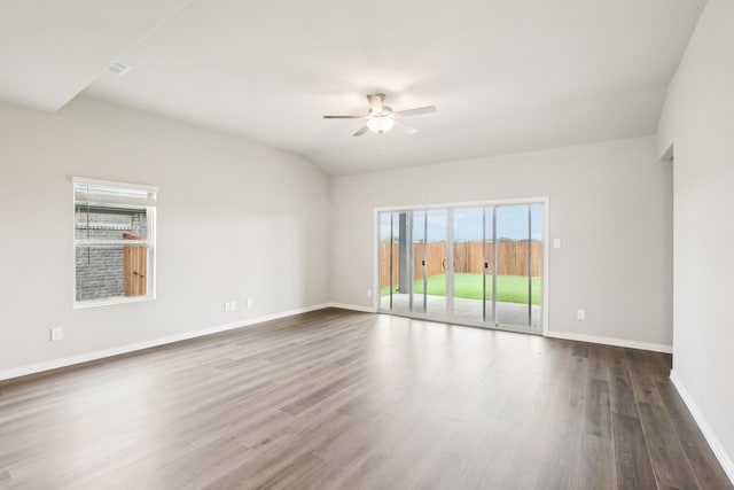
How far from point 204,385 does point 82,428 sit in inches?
37.1

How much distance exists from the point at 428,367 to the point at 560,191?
3231 millimetres

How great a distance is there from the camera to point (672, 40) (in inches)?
111

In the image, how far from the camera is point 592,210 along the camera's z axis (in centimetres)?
480

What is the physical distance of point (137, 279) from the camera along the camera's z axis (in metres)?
4.47

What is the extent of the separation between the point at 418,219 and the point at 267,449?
476 cm

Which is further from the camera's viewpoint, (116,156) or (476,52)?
(116,156)

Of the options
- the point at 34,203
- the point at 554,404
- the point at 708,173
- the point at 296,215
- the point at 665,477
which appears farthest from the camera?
the point at 296,215

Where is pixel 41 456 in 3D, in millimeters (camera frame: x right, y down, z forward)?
(-2017, 1309, 2178)

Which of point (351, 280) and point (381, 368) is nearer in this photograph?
point (381, 368)

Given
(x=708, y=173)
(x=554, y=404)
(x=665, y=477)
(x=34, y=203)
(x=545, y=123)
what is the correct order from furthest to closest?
(x=545, y=123) > (x=34, y=203) > (x=554, y=404) > (x=708, y=173) > (x=665, y=477)

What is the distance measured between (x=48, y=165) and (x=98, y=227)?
2.59 feet

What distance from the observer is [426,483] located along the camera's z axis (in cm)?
195

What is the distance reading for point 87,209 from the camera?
158 inches

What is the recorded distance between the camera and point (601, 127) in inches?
176

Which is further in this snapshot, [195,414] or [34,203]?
[34,203]

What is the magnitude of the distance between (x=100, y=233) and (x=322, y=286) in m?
3.89

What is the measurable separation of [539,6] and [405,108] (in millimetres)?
1973

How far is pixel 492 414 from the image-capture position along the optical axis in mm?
2762

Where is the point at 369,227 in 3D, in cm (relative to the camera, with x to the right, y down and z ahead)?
(6, -34, 686)

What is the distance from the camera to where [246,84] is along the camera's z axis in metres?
3.67

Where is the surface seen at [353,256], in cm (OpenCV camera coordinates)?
(-26, 23, 704)

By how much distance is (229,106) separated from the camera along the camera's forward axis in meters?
4.25
